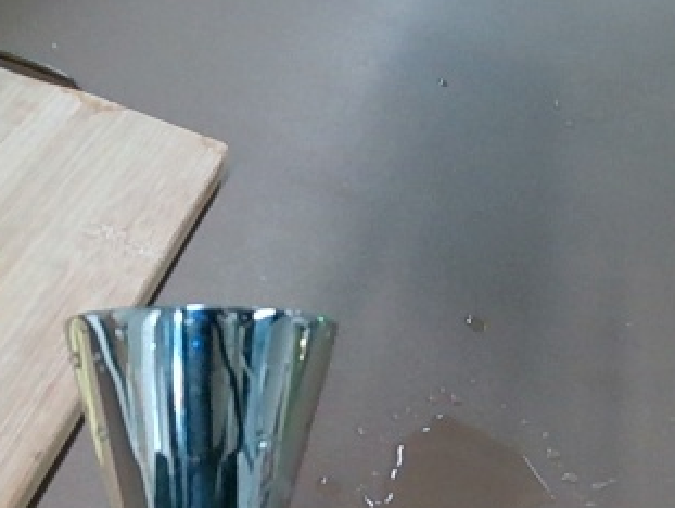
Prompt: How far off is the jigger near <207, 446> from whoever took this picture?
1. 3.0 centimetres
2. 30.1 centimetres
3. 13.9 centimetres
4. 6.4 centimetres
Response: 3

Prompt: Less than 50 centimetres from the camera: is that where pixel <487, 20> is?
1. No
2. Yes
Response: 1

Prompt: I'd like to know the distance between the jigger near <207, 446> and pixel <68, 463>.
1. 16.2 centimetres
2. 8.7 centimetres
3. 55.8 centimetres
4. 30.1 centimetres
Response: 1

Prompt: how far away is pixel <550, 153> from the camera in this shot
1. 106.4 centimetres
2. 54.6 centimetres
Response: 2

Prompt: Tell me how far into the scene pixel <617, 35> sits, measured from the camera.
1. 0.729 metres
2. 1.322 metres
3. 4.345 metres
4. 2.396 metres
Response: 1

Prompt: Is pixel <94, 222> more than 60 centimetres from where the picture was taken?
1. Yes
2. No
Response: 2

